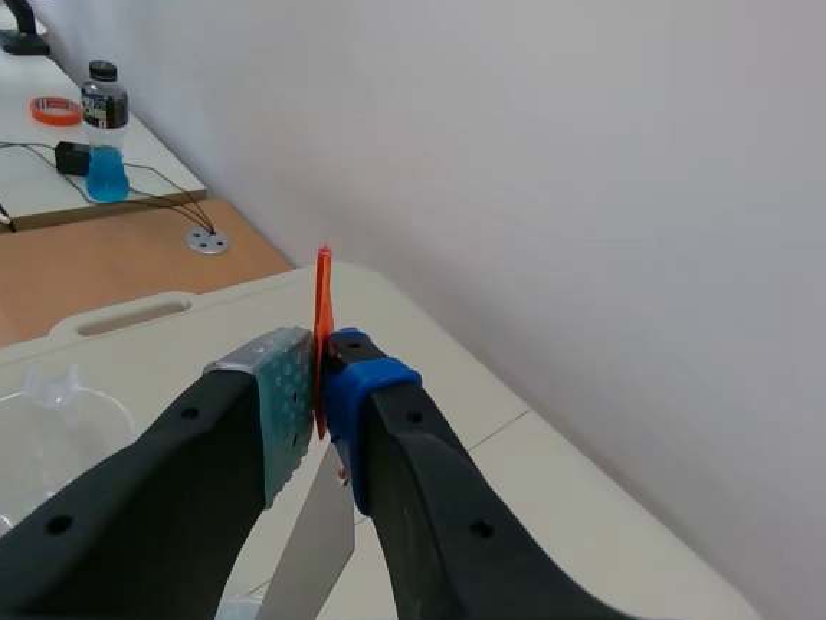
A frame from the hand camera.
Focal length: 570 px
Q: What is the longest dimension of the blue liquid at x=108, y=183? A rough figure will do.
A: 4 inches
Q: Find the distance between the bottle at x=104, y=99 and the blue liquid at x=108, y=183. A rough figure will do.
A: 6 inches
Q: Width across the blue liquid at x=108, y=183, please. A rough figure will do.
A: 2 inches
